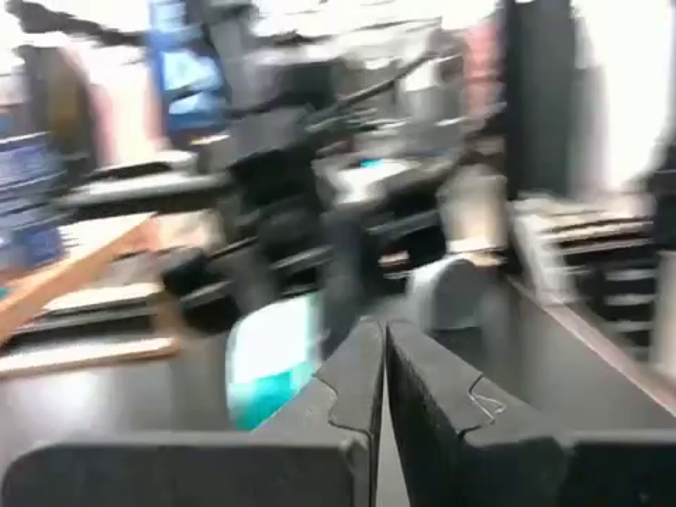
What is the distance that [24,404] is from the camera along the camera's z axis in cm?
48.0

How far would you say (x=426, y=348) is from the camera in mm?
86

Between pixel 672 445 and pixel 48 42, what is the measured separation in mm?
1214

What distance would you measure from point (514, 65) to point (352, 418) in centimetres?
60.2

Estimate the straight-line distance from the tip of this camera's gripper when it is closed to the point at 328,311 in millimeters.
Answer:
120

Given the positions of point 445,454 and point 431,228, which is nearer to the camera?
point 445,454

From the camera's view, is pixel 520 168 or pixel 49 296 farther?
pixel 520 168

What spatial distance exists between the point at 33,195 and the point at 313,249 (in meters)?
0.239

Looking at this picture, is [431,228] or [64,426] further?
[64,426]

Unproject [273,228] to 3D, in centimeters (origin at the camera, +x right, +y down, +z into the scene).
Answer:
(-3.8, -1.5, 27.2)

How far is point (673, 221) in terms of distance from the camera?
64.2 centimetres

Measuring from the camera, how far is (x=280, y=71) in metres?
0.288

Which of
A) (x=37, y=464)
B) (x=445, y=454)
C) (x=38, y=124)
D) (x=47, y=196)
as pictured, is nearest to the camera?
(x=37, y=464)

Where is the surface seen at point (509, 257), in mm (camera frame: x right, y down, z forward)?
(241, 5, 639)

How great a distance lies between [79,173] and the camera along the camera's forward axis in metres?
1.042

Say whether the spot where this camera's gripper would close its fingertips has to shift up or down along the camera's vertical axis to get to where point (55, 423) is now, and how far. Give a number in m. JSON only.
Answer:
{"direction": "down", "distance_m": 0.145}

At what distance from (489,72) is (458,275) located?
265 millimetres

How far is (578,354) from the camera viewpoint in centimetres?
44.1

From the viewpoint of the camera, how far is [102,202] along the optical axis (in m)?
0.958

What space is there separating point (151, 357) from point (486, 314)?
40.4 centimetres

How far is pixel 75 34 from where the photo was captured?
0.996 metres

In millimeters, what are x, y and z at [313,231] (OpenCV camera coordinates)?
(-14, -13, 269)

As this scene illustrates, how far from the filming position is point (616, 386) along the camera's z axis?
38.9 centimetres

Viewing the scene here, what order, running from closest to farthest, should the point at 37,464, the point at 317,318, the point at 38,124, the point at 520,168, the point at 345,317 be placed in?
the point at 37,464
the point at 317,318
the point at 345,317
the point at 520,168
the point at 38,124

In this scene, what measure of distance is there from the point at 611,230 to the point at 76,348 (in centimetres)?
78.9

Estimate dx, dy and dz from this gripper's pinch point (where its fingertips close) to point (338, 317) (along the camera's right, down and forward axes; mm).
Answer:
(-11, 13, 127)

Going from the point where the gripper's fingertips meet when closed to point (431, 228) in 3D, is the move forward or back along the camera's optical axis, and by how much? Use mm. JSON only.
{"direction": "forward", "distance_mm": 160}
